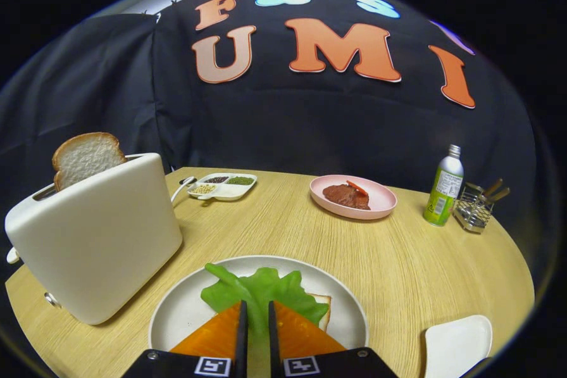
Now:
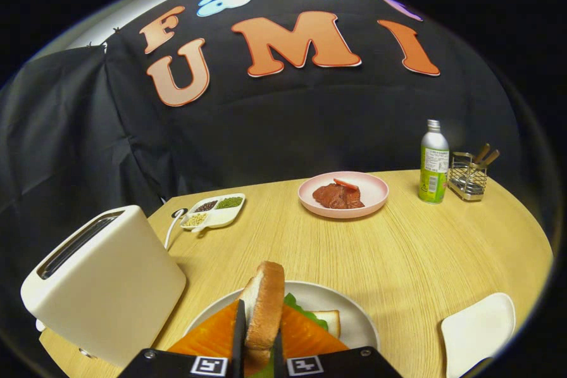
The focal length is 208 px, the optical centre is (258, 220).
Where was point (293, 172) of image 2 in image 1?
[303, 169]
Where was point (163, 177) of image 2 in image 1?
[179, 146]
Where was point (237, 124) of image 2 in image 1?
[266, 111]
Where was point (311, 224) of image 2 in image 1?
[317, 216]
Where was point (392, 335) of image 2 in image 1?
[378, 332]
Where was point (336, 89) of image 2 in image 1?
[370, 99]
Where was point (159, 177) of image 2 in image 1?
[175, 146]
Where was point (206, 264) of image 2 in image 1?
[206, 231]
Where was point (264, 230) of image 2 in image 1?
[269, 212]
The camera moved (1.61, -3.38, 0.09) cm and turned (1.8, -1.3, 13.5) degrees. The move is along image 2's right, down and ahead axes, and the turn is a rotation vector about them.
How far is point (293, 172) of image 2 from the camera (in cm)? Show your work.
Match in image 1: (303, 169)
Lens distortion: too large to triangulate
Depth: about 74.8 cm
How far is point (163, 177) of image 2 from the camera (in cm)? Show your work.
Match in image 1: (179, 146)
Lens distortion: too large to triangulate
Depth: about 95.8 cm
